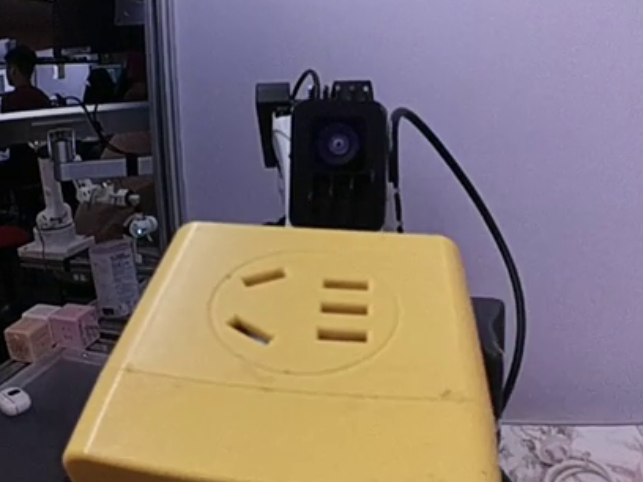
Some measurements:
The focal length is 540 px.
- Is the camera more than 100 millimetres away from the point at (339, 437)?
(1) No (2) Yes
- (1)
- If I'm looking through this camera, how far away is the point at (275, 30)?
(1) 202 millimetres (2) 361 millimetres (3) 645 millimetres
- (3)
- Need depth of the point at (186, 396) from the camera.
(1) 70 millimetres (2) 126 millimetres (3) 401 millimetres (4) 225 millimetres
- (1)
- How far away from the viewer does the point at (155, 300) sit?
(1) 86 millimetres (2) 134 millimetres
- (1)
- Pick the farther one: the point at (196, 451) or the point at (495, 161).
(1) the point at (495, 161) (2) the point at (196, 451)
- (1)
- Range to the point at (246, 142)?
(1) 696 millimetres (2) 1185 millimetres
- (1)
